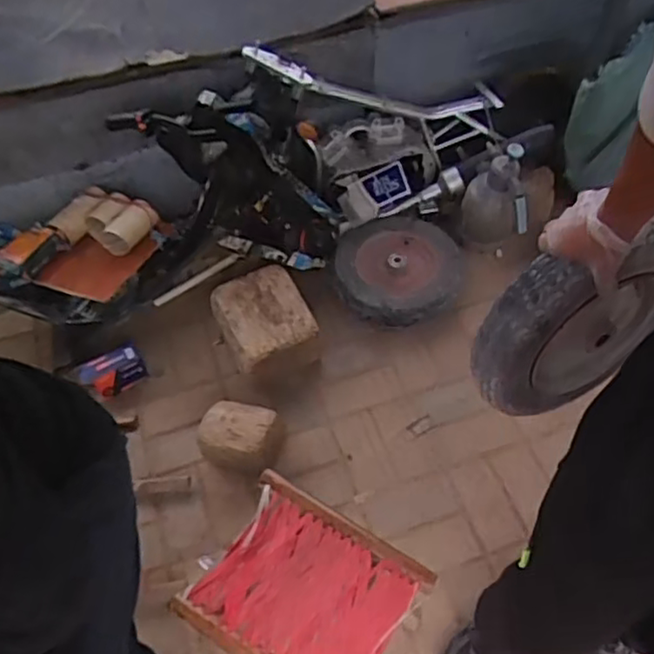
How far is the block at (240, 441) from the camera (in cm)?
134.8
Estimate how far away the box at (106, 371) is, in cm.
146.2
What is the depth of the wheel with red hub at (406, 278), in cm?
163.7
